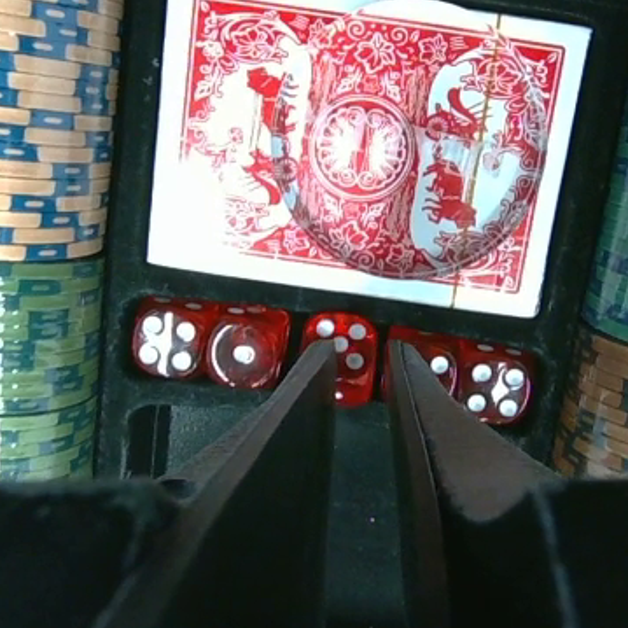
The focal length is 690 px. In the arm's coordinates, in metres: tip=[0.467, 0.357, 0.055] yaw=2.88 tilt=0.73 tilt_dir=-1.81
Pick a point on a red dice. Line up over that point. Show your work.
Red dice: pixel (172, 329)
Where the gripper would land: (361, 344)
Error right in the picture: about -0.045 m
Error up in the picture: about 0.005 m
Picture right, in the arm's axes = (cos(yaw), sin(yaw)) = (cos(2.88), sin(2.88)) = (-0.966, 0.259)
Picture up, in the arm's axes = (-sin(yaw), cos(yaw)) = (-0.259, -0.966)
Move = error right * picture right + error up * picture up = -0.045 * (-0.966, 0.259) + 0.005 * (-0.259, -0.966) = (0.042, -0.016) m
Target = tip + move = (0.467, 0.357) + (0.042, -0.016) = (0.509, 0.341) m
Length of the move = sqrt(0.042^2 + (-0.016)^2) = 0.045 m
Lined up already (within 0.02 m)? 0.045 >= 0.02, so no
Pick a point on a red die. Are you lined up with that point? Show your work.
Red die: pixel (245, 350)
Where the gripper would land: (361, 344)
Error right in the picture: about -0.027 m
Error up in the picture: about -0.001 m
Picture right, in the arm's axes = (cos(yaw), sin(yaw)) = (cos(2.88), sin(2.88)) = (-0.966, 0.259)
Picture up, in the arm's axes = (-sin(yaw), cos(yaw)) = (-0.259, -0.966)
Move = error right * picture right + error up * picture up = -0.027 * (-0.966, 0.259) + (-0.001) * (-0.259, -0.966) = (0.026, -0.006) m
Target = tip + move = (0.467, 0.357) + (0.026, -0.006) = (0.493, 0.351) m
Length of the move = sqrt(0.026^2 + (-0.006)^2) = 0.027 m
Lined up (within 0.02 m)? 0.027 >= 0.02, so no
